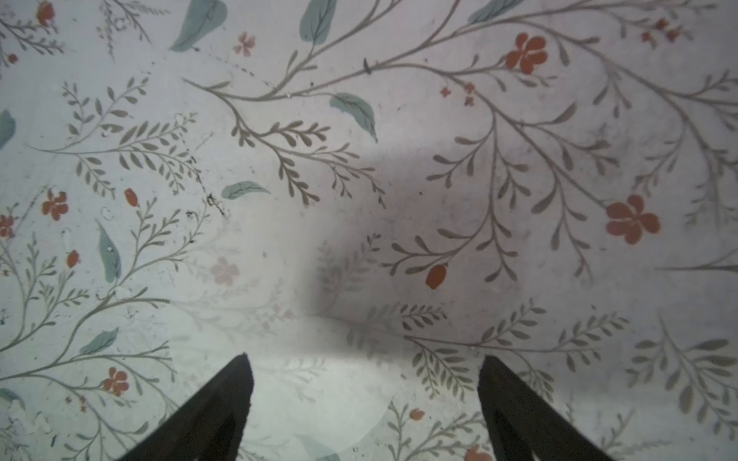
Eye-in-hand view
[request] From the viewpoint of this shot, is the leak-proof paper @ [280, 347] under 320mm away? (yes/no)
[reply] yes
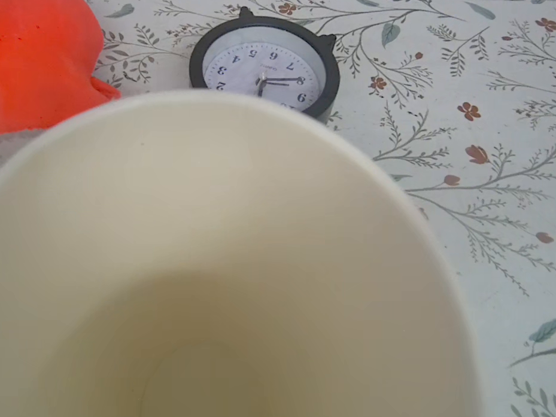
[request] From the viewpoint of this shot, is the clock @ [265, 72] under 180mm away? (yes/no)
[reply] no
